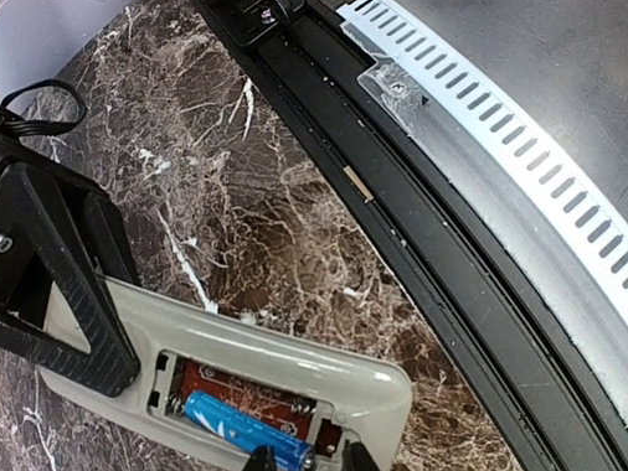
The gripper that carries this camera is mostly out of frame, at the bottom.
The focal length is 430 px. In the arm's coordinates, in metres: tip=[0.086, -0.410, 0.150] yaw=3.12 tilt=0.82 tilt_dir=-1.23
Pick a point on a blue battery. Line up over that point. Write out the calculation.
Blue battery: pixel (228, 423)
Spot straight below the gripper: (400, 412)
Gap right in the image ~ -0.030 m
Gap up in the image ~ 0.007 m (measured parallel to the ground, though from here the point appears below the landing spot)
Image right, in the arm's axes = (cos(yaw), sin(yaw)) = (cos(3.12), sin(3.12)) = (-1.000, 0.022)
Image up, in the arm's axes = (-sin(yaw), cos(yaw)) = (-0.022, -1.000)
Move = gap right * image right + gap up * image up = -0.030 * (-1.000, 0.022) + 0.007 * (-0.022, -1.000) = (0.030, -0.008) m
New position = tip + move = (0.086, -0.410) + (0.030, -0.008) = (0.116, -0.418) m
Distance to move = sqrt(0.030**2 + (-0.008)**2) = 0.031 m
Lined up before moving (within 0.02 m)? 0.031 >= 0.02, so no
